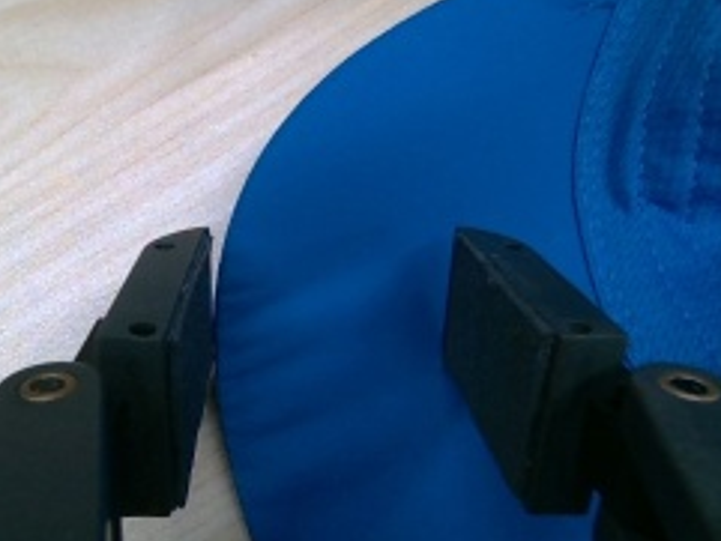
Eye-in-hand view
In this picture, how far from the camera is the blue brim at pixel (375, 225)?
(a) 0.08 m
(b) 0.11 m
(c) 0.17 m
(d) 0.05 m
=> (b)
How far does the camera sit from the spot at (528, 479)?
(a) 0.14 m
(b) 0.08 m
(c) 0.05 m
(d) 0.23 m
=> (b)
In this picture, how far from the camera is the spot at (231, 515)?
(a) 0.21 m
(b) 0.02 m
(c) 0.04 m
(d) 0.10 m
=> (d)
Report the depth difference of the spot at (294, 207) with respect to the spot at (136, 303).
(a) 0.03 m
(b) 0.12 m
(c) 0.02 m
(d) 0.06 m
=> (a)
